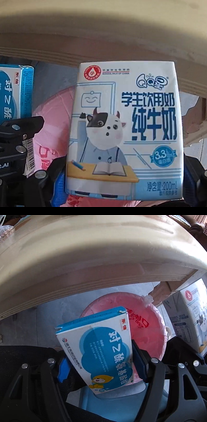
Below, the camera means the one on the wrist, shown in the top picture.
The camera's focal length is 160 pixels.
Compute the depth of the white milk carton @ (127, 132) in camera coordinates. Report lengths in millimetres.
about 84 mm
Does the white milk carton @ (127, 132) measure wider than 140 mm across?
nope
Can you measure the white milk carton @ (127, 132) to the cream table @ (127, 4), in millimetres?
about 121 mm
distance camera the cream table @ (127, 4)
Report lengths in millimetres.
about 134 mm
